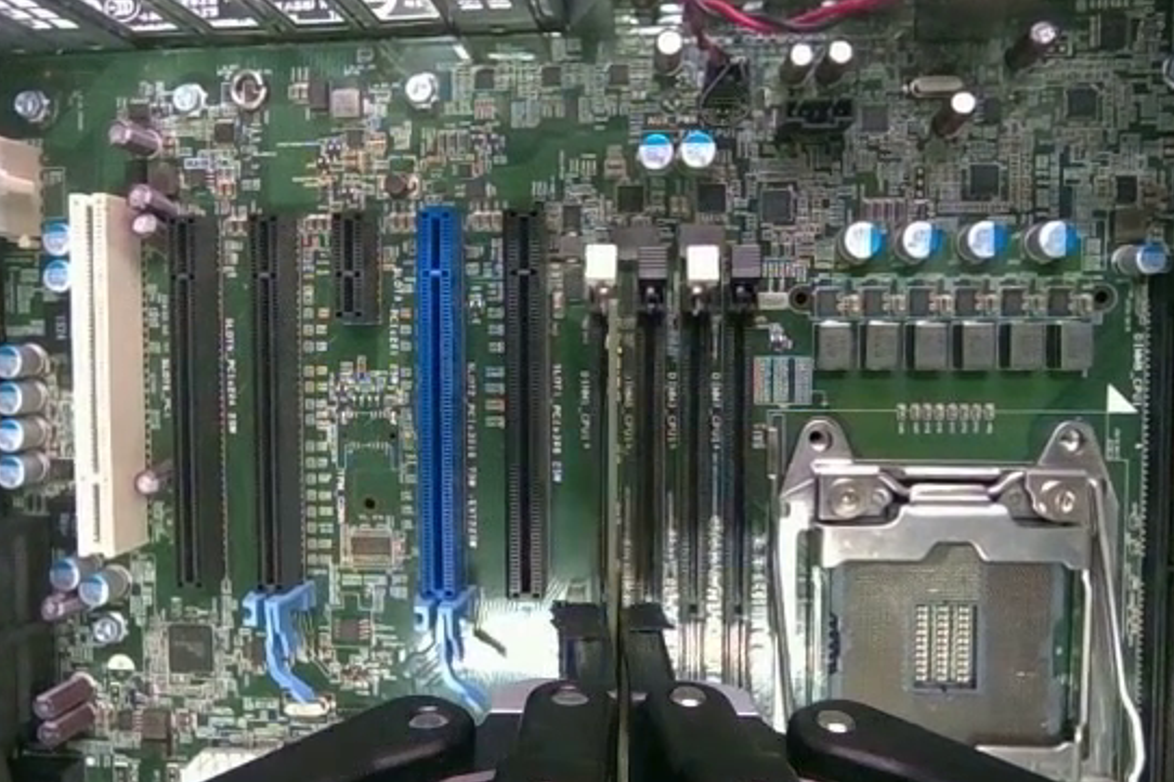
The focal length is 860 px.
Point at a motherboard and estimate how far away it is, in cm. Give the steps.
Pixel: (445, 343)
Endpoints: (48, 412), (1150, 395)
Apparent size = √((1150 - 48)² + (412 - 395)²) = 1102 px
Real size ≈ 26.6 cm
Distance = focal length × real size / apparent size = 860 × 26.6 / 1102 = 20.8 cm
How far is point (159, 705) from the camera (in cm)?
21.8
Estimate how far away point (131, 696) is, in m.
0.22
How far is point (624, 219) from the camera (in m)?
0.20
